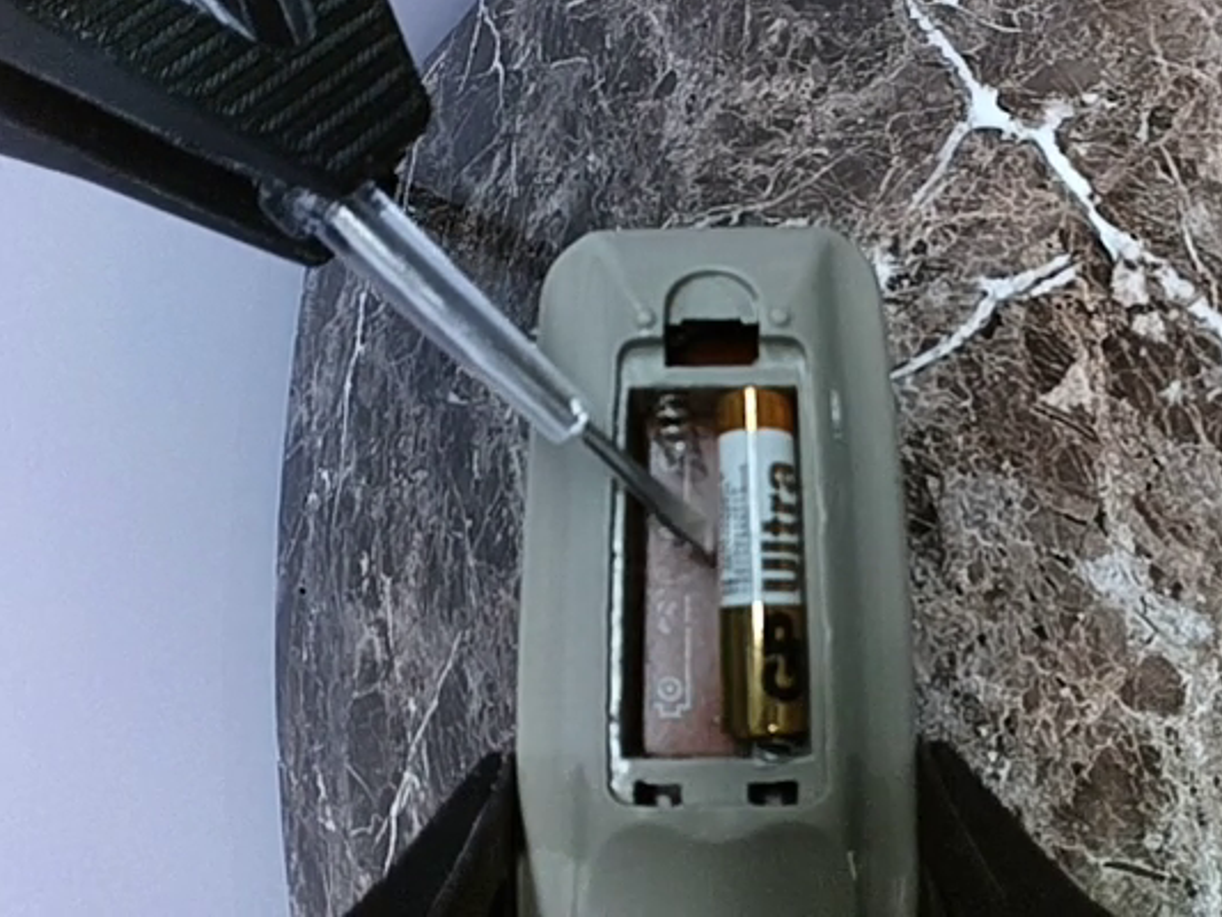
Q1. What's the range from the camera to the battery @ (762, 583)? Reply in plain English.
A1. The distance from the camera to the battery @ (762, 583) is 8.8 cm.

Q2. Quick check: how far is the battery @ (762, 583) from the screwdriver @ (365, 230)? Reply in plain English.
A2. The actual distance between the battery @ (762, 583) and the screwdriver @ (365, 230) is close to 5.8 cm.

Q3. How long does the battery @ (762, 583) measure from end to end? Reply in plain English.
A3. Tip to tip, the battery @ (762, 583) measures about 4.4 cm.

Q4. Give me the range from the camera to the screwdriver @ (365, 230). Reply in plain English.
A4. The screwdriver @ (365, 230) has a depth from the camera of 7.3 cm.

